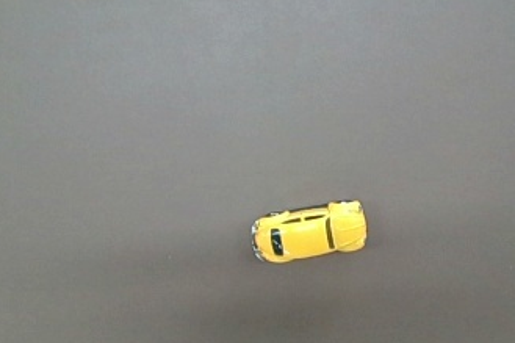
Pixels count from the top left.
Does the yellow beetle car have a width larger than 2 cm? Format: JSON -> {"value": true}
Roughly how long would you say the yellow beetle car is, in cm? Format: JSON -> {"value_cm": 11}
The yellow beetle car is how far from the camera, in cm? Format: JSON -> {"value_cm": 57}
